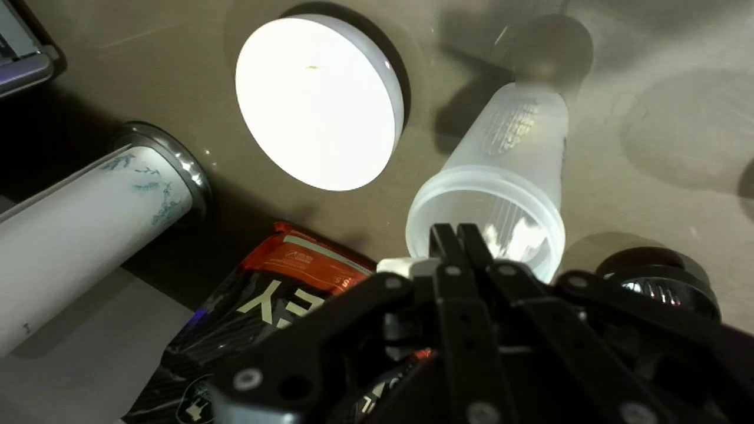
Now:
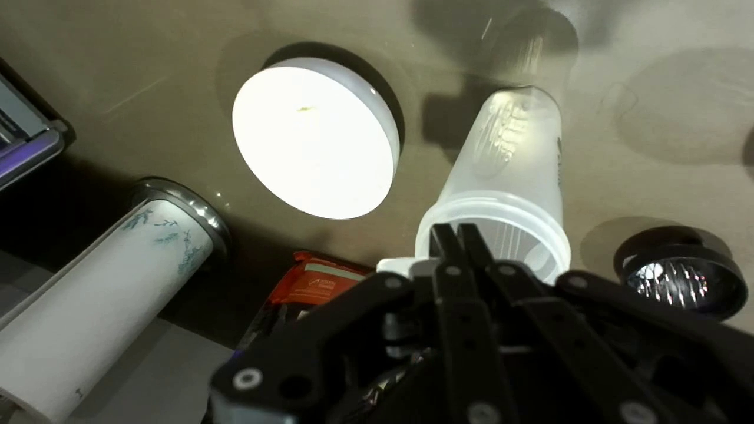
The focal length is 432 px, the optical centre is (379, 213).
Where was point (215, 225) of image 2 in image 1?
[199, 182]
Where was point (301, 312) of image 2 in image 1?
[274, 281]
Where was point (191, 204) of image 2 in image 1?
[177, 156]
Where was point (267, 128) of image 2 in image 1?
[271, 82]
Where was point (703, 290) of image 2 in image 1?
hidden
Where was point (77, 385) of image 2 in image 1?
[25, 319]
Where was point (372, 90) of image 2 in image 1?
[385, 61]
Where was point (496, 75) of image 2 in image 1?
[512, 67]
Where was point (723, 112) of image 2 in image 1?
[727, 139]
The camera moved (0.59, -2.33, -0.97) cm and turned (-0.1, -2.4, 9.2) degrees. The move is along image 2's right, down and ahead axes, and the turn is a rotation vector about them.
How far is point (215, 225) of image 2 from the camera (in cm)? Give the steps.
Match in image 1: (199, 182)
Lens distortion: small
Corrected for the turn = (199, 182) rotated by (0.1, 2.4, -9.2) degrees = (217, 209)
Disparity in y = 209 − 225 = -16 px
Pixels from centre = 209 − 213 = -4 px
Depth = (focal length × move down − pixels from centre × move ahead) / disparity = (432 × (-2.33) − (-4) × (-0.97)) / (-16) = (-1006.56 − 3.88) / (-16) = -1010.44 / (-16) = 63.2 cm
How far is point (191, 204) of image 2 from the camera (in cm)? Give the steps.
Match in image 1: (177, 156)
Lens distortion: small
Corrected for the turn = (177, 156) rotated by (0.1, 2.4, -9.2) degrees = (192, 187)
Disparity in y = 187 − 204 = -17 px
Pixels from centre = 187 − 213 = -26 px
Depth = (focal length × move down − pixels from centre × move ahead) / disparity = (432 × (-2.33) − (-26) × (-0.97)) / (-17) = (-1006.56 − 25.22) / (-17) = -1031.78 / (-17) = 60.7 cm
